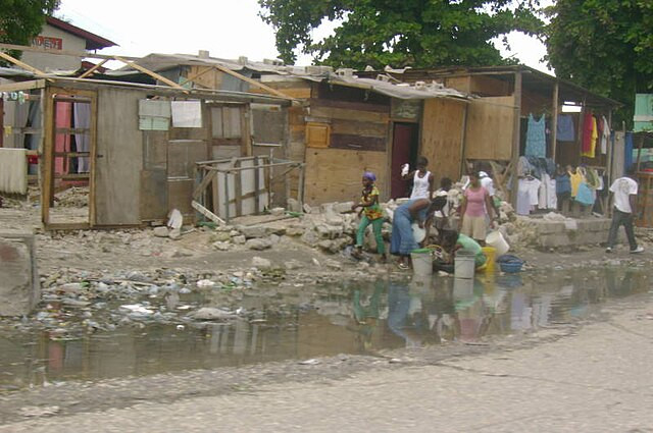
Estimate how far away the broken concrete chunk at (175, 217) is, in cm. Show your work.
Edges: (175, 208), (175, 229)
Actual size ≈ 34.5 cm
Size in pixels = 229 - 208 = 21 px
Focal length ≈ 780 px
Distance from the camera = focal length * actual size / size in pixels = 780 * 34.5 / 21 = 1281.4 cm
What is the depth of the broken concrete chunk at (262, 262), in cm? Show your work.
Edges: (251, 260), (271, 266)
Actual size ≈ 30.0 cm
Size in pixels = sqrt((271 - 251)^2 + (266 - 260)^2) = 21 px
Distance from the camera = focal length * actual size / size in pixels = 780 * 30.0 / 21 = 1114.3 cm
